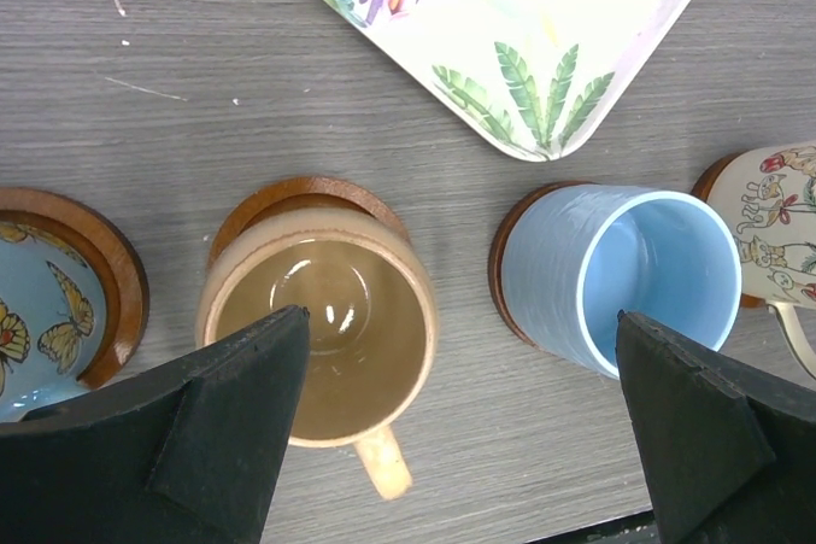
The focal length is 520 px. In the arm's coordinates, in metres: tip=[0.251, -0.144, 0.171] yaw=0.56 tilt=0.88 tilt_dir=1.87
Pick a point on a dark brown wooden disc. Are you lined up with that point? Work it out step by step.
Dark brown wooden disc: at (291, 194)
Going straight down, the gripper lands at: (418, 297)
Error right in the picture ≈ -0.051 m
Error up in the picture ≈ 0.047 m
Picture right, in the arm's axes = (cos(yaw), sin(yaw)) = (cos(0.56), sin(0.56)) = (0.847, 0.531)
Picture up, in the arm's axes = (-sin(yaw), cos(yaw)) = (-0.531, 0.847)
Move = error right × picture right + error up × picture up = -0.051 × (0.847, 0.531) + 0.047 × (-0.531, 0.847) = (-0.068, 0.013) m
Target = tip + move = (0.251, -0.144) + (-0.068, 0.013) = (0.183, -0.131) m
Length of the move = √((-0.068)² + 0.013²) = 0.069 m
Lined up (within 0.02 m)? 0.069 ≥ 0.02, so no
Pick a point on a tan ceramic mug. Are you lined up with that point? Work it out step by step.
Tan ceramic mug: at (347, 267)
Going straight down, the gripper lands at: (418, 297)
Error right in the picture ≈ -0.022 m
Error up in the picture ≈ 0.009 m
Picture right, in the arm's axes = (cos(yaw), sin(yaw)) = (cos(0.56), sin(0.56)) = (0.847, 0.531)
Picture up, in the arm's axes = (-sin(yaw), cos(yaw)) = (-0.531, 0.847)
Move = error right × picture right + error up × picture up = -0.022 × (0.847, 0.531) + 0.009 × (-0.531, 0.847) = (-0.023, -0.004) m
Target = tip + move = (0.251, -0.144) + (-0.023, -0.004) = (0.228, -0.148) m
Length of the move = √((-0.023)² + (-0.004)²) = 0.023 m
Lined up (within 0.02 m)? 0.023 ≥ 0.02, so no
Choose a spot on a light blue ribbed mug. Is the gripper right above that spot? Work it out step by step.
Light blue ribbed mug: at (649, 257)
Going straight down, the gripper lands at: (418, 297)
Error right in the picture ≈ 0.158 m
Error up in the picture ≈ 0.012 m
Picture right, in the arm's axes = (cos(yaw), sin(yaw)) = (cos(0.56), sin(0.56)) = (0.847, 0.531)
Picture up, in the arm's axes = (-sin(yaw), cos(yaw)) = (-0.531, 0.847)
Move = error right × picture right + error up × picture up = 0.158 × (0.847, 0.531) + 0.012 × (-0.531, 0.847) = (0.127, 0.094) m
Target = tip + move = (0.251, -0.144) + (0.127, 0.094) = (0.378, -0.050) m
Length of the move = √(0.127² + 0.094²) = 0.158 m
Lined up (within 0.02 m)? 0.158 ≥ 0.02, so no
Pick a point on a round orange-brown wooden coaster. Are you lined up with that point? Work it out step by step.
Round orange-brown wooden coaster: at (53, 212)
Going straight down, the gripper lands at: (418, 297)
Error right in the picture ≈ -0.157 m
Error up in the picture ≈ 0.037 m
Picture right, in the arm's axes = (cos(yaw), sin(yaw)) = (cos(0.56), sin(0.56)) = (0.847, 0.531)
Picture up, in the arm's axes = (-sin(yaw), cos(yaw)) = (-0.531, 0.847)
Move = error right × picture right + error up × picture up = -0.157 × (0.847, 0.531) + 0.037 × (-0.531, 0.847) = (-0.153, -0.052) m
Target = tip + move = (0.251, -0.144) + (-0.153, -0.052) = (0.098, -0.196) m
Length of the move = √((-0.153)² + (-0.052)²) = 0.162 m
Lined up (within 0.02 m)? 0.162 ≥ 0.02, so no
